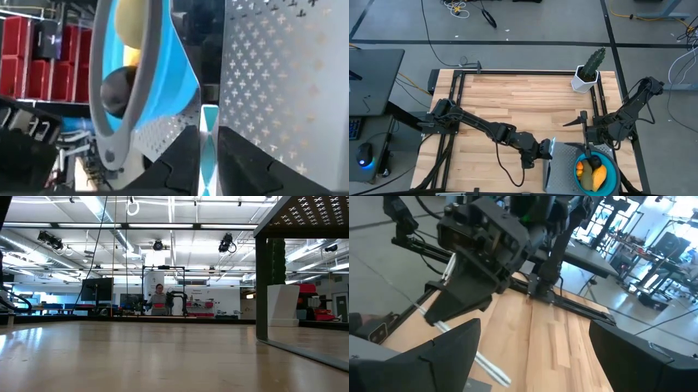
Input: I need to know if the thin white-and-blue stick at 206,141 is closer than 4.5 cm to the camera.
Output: Nope
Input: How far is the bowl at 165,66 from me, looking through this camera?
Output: ~20.7 cm
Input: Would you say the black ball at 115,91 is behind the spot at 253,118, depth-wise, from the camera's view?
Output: Yep
